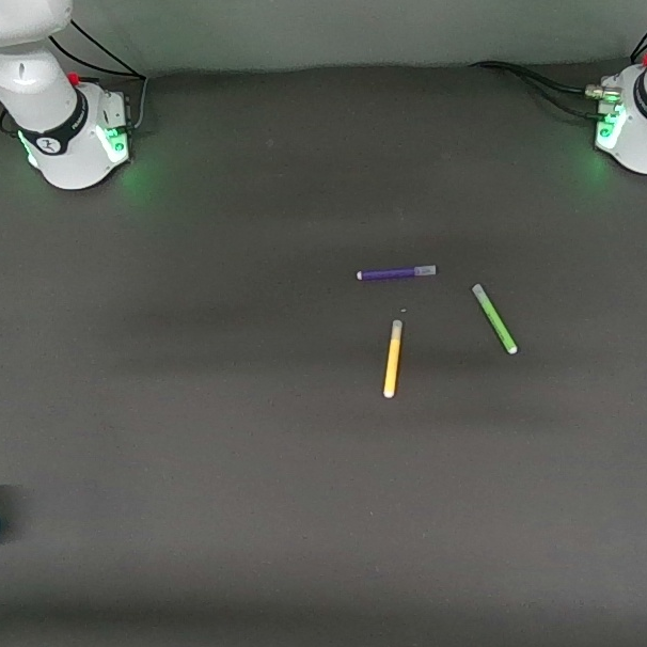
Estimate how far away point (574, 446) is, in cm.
106.0
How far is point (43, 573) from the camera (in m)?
1.023
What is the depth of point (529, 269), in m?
1.170
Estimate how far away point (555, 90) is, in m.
1.273
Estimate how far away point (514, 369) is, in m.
1.110
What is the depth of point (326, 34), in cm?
127.6
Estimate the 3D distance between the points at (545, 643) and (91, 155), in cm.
108.0
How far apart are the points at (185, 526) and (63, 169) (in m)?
0.664
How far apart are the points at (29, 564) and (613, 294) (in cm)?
100.5
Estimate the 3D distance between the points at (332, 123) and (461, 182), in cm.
26.5
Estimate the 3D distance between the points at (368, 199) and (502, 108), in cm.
31.9
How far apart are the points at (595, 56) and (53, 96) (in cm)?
97.4
